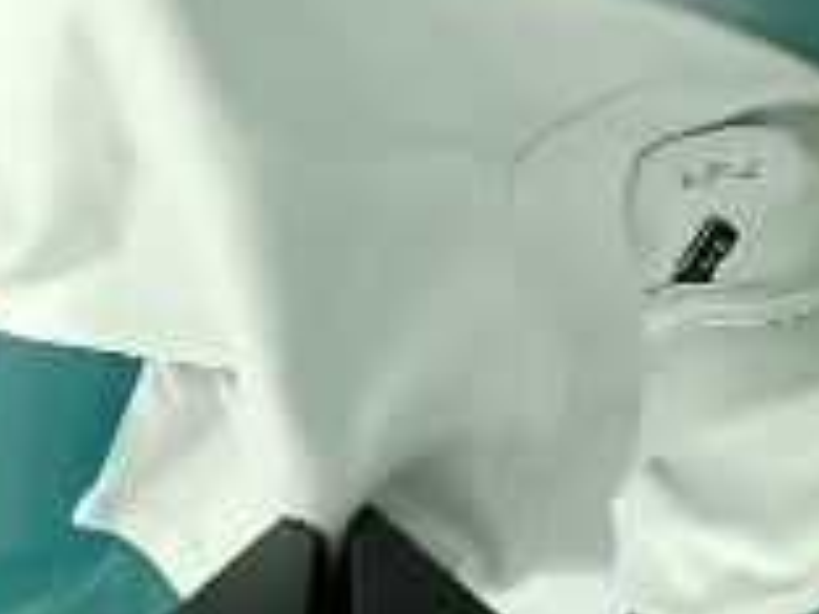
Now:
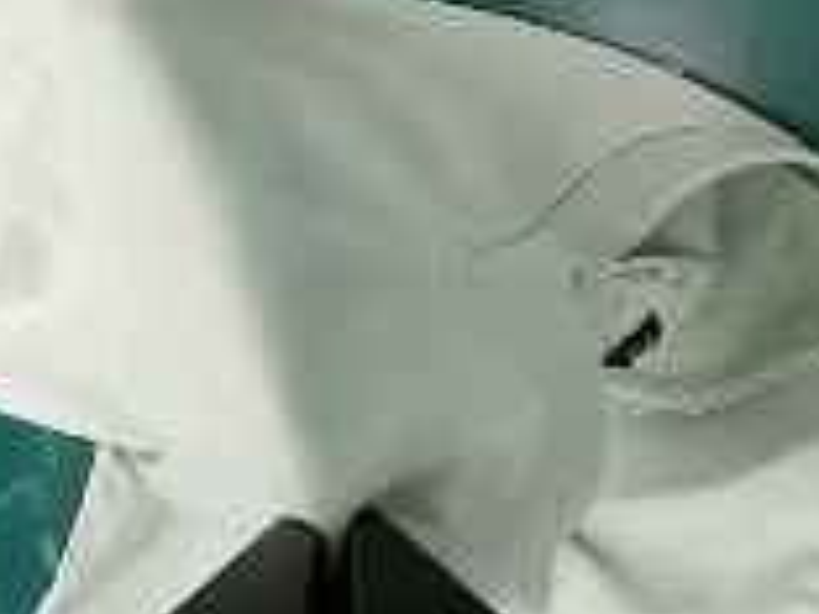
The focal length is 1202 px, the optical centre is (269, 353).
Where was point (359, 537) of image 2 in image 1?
on the gripper
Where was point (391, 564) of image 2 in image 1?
on the gripper
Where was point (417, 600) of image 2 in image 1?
on the gripper
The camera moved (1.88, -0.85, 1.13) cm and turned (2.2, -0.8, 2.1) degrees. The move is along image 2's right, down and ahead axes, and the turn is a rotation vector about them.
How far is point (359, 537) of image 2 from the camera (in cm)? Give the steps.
Same point in image 1: it moves with the camera, so can't triangulate
Depth by eye ≈ 14.6 cm
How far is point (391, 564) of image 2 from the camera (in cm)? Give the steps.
Same point in image 1: it moves with the camera, so can't triangulate
Depth by eye ≈ 13.9 cm
